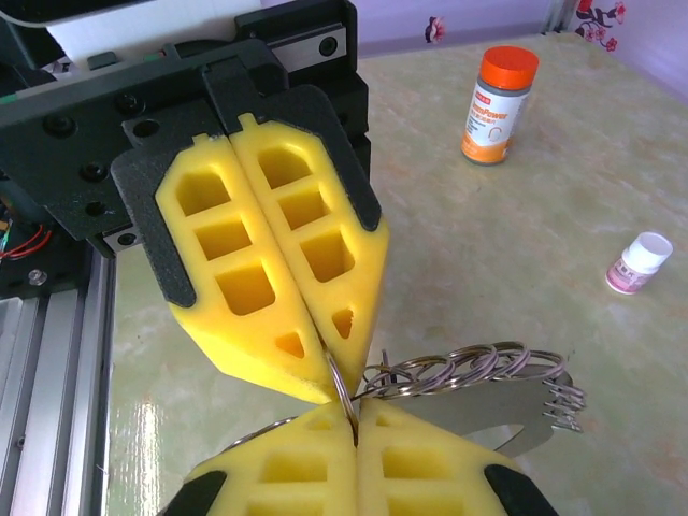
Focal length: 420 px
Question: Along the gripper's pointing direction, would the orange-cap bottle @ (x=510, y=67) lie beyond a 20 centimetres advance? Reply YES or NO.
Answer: YES

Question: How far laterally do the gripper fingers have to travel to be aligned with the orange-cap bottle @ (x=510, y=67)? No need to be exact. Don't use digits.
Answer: right: fifteen centimetres

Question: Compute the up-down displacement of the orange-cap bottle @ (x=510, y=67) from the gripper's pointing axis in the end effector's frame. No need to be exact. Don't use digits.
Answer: up: seven centimetres

